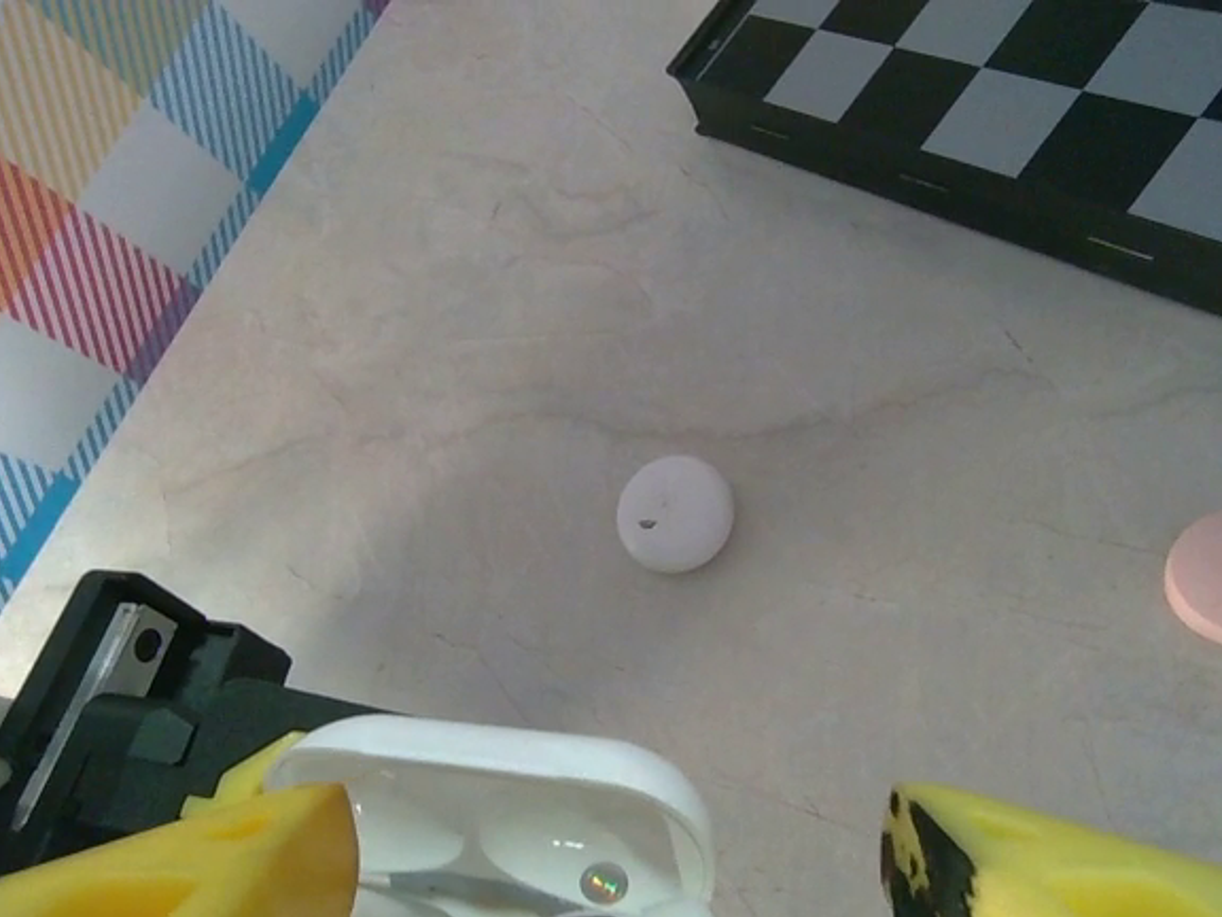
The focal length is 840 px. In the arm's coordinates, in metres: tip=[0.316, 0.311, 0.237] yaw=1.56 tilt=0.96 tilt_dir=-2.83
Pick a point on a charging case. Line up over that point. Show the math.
Charging case: pixel (588, 822)
Where the gripper would land: (618, 827)
Offset right in the image ≈ -0.004 m
Offset up in the image ≈ 0.001 m
Image right, in the arm's axes = (cos(yaw), sin(yaw)) = (cos(1.56), sin(1.56)) = (0.011, 1.000)
Image up, in the arm's axes = (-sin(yaw), cos(yaw)) = (-1.000, 0.011)
Move = offset right * image right + offset up * image up = -0.004 * (0.011, 1.000) + 0.001 * (-1.000, 0.011) = (-0.001, -0.004) m
Goal = tip + move = (0.316, 0.311) + (-0.001, -0.004) = (0.315, 0.307) m
Distance to move = sqrt((-0.001)^2 + (-0.004)^2) = 0.004 m
Already lined up (within 0.02 m)? 0.004 < 0.02, so yes
